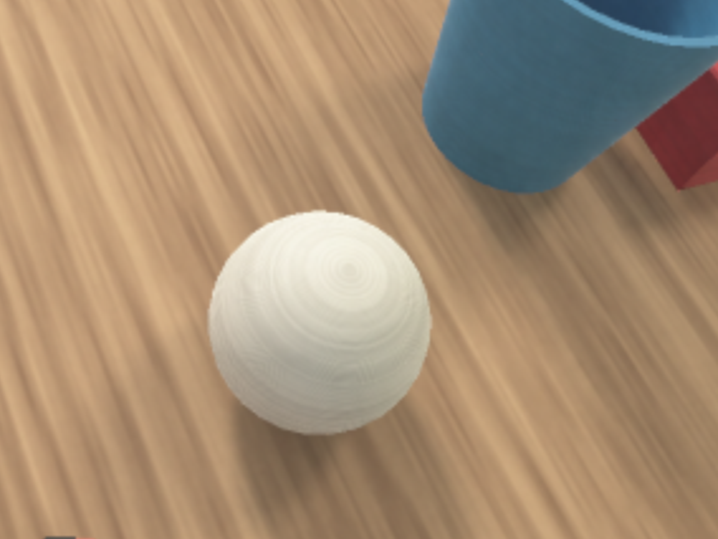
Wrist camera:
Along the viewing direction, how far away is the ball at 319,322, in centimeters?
Around 21.1 cm
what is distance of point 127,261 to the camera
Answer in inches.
Around 10.4 in
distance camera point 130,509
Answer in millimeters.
Around 231 mm
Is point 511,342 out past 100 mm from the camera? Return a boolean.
True
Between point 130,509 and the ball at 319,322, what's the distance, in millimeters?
Around 71 mm
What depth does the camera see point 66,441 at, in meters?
Around 0.234 m
